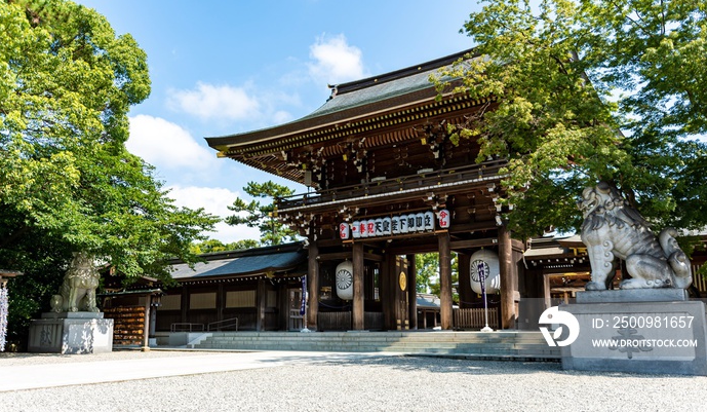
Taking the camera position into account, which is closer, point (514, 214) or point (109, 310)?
point (514, 214)

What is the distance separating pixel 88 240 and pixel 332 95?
1378 centimetres

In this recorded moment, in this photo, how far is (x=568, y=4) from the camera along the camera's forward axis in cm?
1140

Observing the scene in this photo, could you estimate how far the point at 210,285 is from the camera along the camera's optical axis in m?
23.7

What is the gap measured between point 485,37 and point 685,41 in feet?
13.9

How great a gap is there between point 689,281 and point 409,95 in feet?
30.7

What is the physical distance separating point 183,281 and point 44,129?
11.3m

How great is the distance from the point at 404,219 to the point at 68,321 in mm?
11155

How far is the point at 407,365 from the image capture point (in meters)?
10.8

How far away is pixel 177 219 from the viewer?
18.1m

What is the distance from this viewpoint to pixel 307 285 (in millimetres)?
19831

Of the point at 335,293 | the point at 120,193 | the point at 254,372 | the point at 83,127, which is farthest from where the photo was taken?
the point at 335,293

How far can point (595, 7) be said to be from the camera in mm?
10889

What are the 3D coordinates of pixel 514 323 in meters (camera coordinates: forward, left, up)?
(15.16, -4.76, -3.46)

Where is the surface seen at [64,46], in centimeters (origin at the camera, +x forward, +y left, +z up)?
(2005, 1125, 618)

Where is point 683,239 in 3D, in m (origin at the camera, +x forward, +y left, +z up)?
(11.40, -7.35, -0.75)

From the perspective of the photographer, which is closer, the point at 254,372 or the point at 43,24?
the point at 254,372

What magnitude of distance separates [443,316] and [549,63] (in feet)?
27.6

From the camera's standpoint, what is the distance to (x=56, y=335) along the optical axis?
52.9 ft

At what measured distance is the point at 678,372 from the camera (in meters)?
8.64

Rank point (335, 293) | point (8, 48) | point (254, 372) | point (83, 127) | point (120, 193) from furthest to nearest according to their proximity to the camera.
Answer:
point (335, 293) > point (120, 193) > point (83, 127) > point (8, 48) > point (254, 372)

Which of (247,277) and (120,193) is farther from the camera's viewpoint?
(247,277)

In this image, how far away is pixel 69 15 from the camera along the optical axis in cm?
2020
